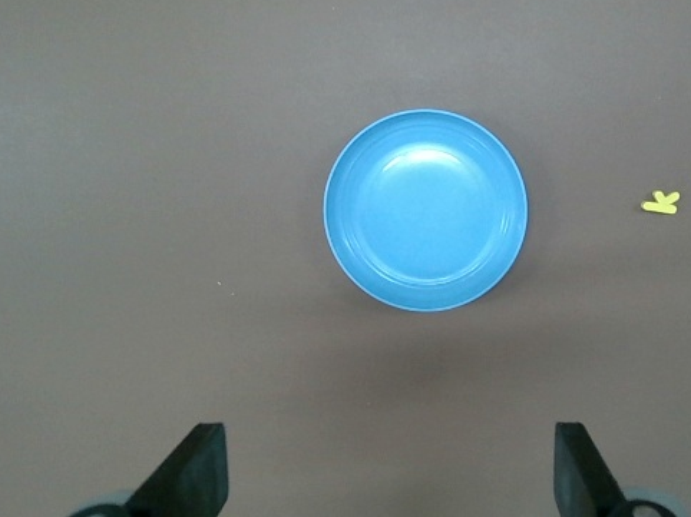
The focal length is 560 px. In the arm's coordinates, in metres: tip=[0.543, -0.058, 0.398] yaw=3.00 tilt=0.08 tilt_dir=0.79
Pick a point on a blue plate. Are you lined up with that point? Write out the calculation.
Blue plate: pixel (426, 209)
Spot straight below the gripper: (436, 227)
Gap right in the picture ≈ -0.009 m
Gap up in the picture ≈ 0.017 m
Picture right, in the arm's axes = (cos(yaw), sin(yaw)) = (cos(3.00), sin(3.00)) = (-0.990, 0.141)
Picture up, in the arm's axes = (-sin(yaw), cos(yaw)) = (-0.141, -0.990)
Move = gap right × picture right + gap up × picture up = -0.009 × (-0.990, 0.141) + 0.017 × (-0.141, -0.990) = (0.007, -0.018) m
Goal = tip + move = (0.543, -0.058) + (0.007, -0.018) = (0.550, -0.076) m
Distance to move = √(0.007² + (-0.018)²) = 0.019 m
Lined up (within 0.02 m)? 0.019 < 0.02, so yes
